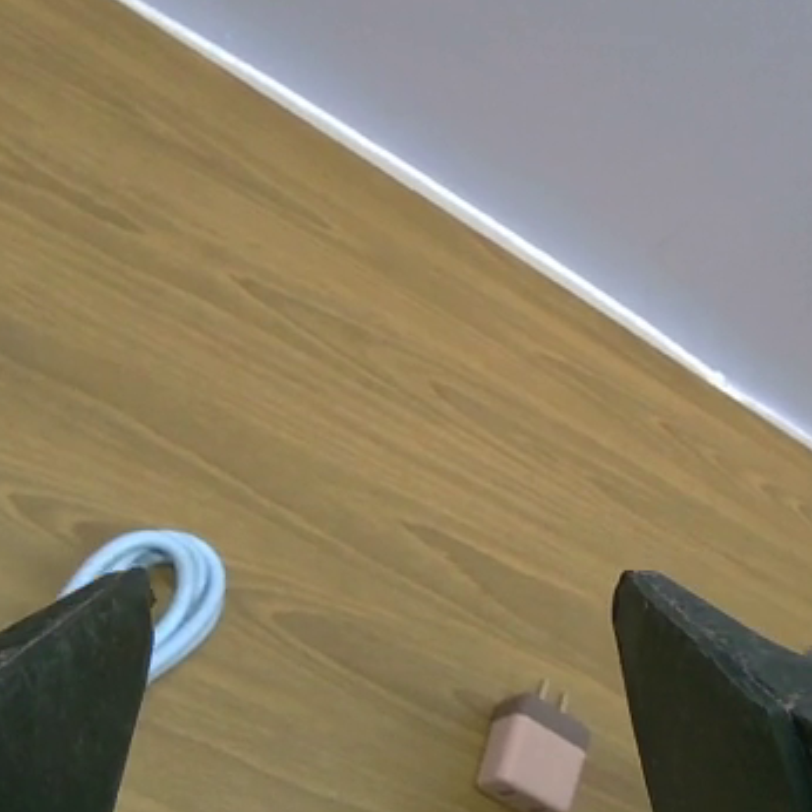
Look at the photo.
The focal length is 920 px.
1. Camera-to-pink plug adapter range?
A) 41.4 cm
B) 25.7 cm
A) 41.4 cm
2. To grab the pink plug adapter, do I steer left or right?
A) left
B) right
B) right
